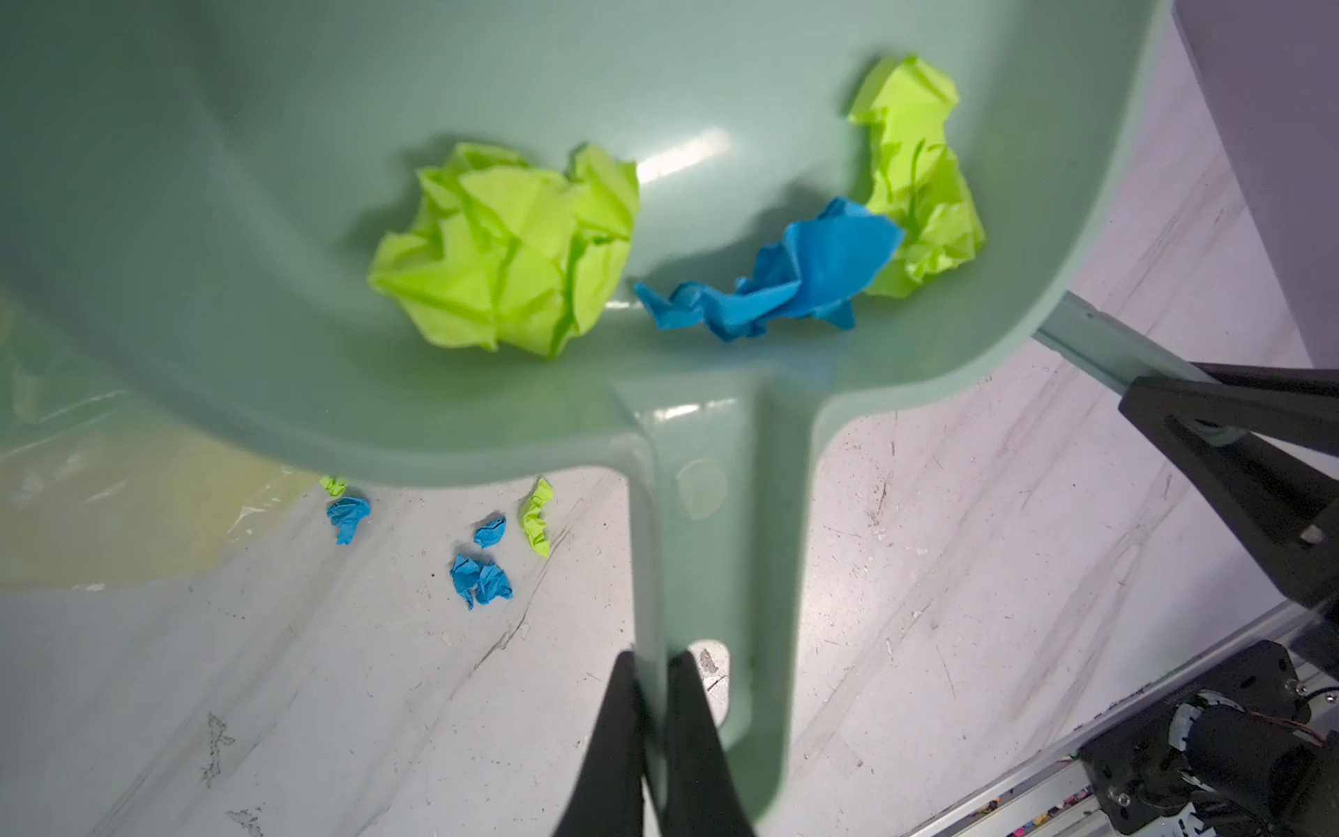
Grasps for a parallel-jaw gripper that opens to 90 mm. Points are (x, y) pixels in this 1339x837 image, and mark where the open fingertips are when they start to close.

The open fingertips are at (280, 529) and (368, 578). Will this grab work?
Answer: No

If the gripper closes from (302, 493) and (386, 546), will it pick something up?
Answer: Yes

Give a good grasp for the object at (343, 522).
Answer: [[333, 556], [358, 477]]

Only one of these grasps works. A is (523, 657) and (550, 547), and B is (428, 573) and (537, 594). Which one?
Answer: B

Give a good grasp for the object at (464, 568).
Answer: [[472, 618], [494, 546]]

